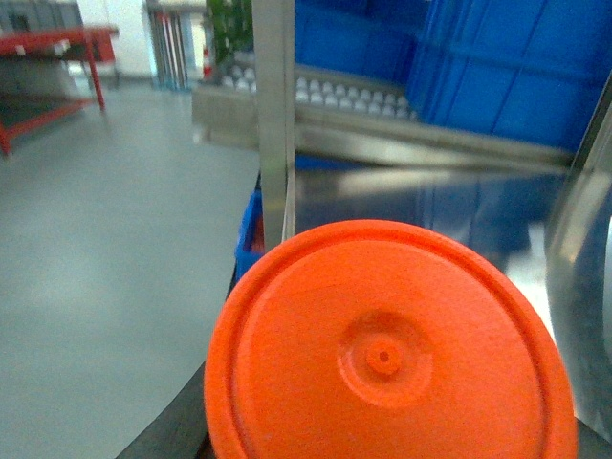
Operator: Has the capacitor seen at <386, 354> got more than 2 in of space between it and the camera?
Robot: Yes
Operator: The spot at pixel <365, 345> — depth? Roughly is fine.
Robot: 3 in from the camera.
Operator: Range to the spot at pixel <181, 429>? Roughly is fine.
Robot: That's 3 in.
